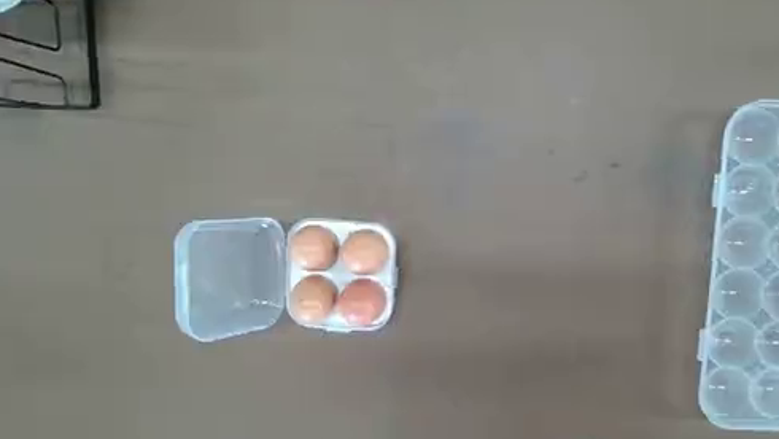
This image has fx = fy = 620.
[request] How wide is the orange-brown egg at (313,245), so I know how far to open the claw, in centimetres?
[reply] 4 centimetres.
